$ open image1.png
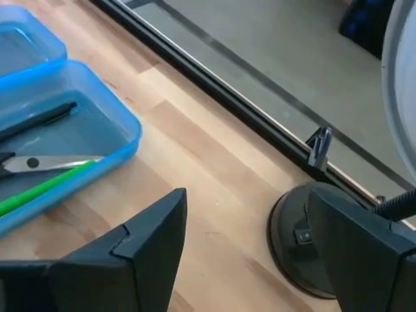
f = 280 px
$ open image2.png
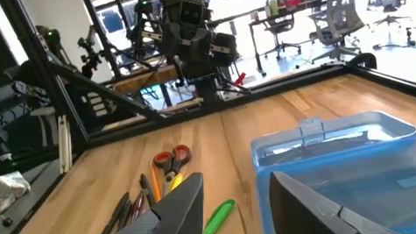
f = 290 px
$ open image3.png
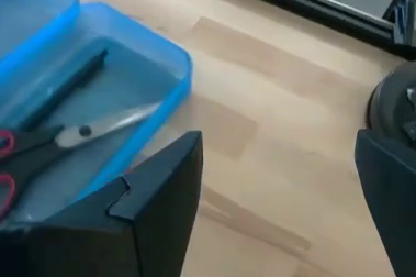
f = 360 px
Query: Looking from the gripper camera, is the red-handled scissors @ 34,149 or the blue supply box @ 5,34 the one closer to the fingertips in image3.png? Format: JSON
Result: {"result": "red-handled scissors"}
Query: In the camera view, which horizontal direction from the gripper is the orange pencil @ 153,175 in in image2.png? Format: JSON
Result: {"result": "left"}
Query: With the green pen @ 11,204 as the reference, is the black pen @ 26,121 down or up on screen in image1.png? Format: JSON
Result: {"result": "up"}
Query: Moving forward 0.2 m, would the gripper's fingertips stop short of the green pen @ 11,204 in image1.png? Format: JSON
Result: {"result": false}
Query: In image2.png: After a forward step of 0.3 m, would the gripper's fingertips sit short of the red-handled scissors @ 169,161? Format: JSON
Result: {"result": true}
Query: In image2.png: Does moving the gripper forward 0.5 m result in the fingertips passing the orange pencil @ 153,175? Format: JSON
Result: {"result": true}
